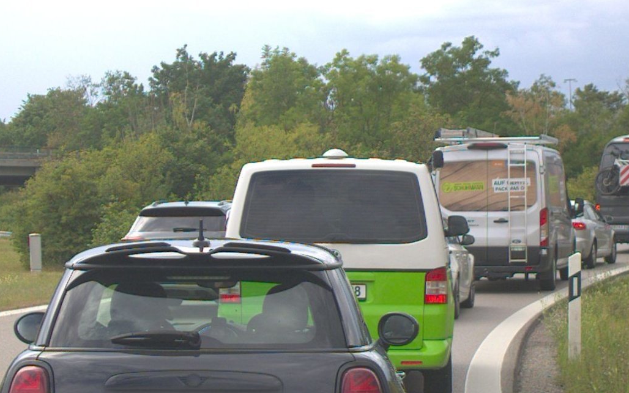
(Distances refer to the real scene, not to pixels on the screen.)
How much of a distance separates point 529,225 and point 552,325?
24.3 ft

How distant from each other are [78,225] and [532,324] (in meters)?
44.1

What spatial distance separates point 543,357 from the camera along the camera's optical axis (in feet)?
72.2

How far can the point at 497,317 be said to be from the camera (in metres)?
27.9

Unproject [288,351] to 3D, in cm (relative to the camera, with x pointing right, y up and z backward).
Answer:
(-10, -58, -789)

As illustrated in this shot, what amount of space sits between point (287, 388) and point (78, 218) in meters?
62.0

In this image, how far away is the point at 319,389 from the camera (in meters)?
7.93

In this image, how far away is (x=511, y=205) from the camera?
113 ft

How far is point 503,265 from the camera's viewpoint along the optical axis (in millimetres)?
34355

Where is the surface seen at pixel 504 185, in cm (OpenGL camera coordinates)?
(311, 17, -3450)

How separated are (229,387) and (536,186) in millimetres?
26871

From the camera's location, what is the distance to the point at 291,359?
8.03m

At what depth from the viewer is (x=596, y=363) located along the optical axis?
65.9 feet

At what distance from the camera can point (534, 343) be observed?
2311 cm

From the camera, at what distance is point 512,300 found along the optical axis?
3202cm

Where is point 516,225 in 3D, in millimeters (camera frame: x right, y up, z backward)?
(3284, -476, -34401)
